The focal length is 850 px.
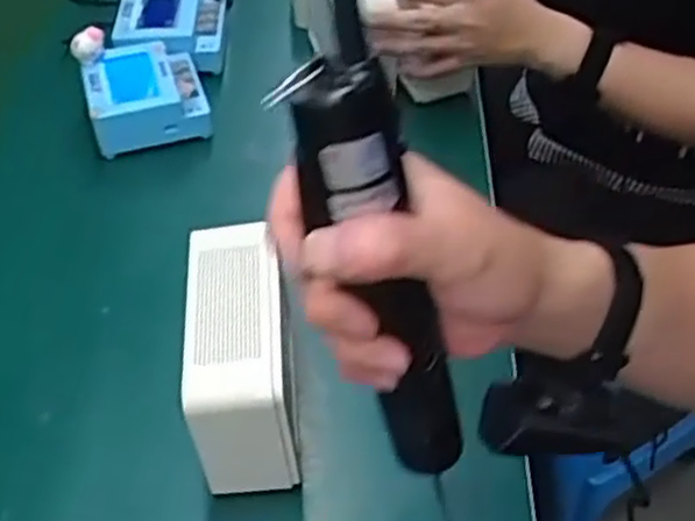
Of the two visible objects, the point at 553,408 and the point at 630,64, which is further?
the point at 630,64

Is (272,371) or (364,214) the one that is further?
(272,371)

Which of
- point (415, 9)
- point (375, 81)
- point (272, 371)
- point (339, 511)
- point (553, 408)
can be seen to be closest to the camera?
point (375, 81)

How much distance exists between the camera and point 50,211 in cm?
65.7

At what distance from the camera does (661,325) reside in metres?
0.415

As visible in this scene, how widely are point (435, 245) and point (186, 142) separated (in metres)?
0.490

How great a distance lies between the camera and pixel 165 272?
0.669 m

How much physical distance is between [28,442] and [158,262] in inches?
6.86

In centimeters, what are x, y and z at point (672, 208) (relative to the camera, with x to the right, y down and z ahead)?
(34.2, -5.5, 88.8)

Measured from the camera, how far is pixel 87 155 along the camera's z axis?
2.353ft

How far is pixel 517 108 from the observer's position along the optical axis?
3.226 ft

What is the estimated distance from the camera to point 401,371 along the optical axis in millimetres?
342

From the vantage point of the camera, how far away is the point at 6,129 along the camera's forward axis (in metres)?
0.681

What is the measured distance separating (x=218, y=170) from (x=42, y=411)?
26.7cm

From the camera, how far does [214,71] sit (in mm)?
815

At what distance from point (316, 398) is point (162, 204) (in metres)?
0.246

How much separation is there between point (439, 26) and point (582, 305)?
1.309 ft

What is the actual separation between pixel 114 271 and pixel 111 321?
1.73 inches

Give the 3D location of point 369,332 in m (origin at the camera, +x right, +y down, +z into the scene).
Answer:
(0.009, 0.028, 0.334)

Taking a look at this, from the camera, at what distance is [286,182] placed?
1.098 feet

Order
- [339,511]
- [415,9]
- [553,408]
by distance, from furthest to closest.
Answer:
[415,9] > [339,511] > [553,408]

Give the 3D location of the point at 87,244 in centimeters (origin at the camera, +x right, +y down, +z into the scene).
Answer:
(-19.6, -1.2, 65.4)

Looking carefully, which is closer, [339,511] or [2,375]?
[339,511]
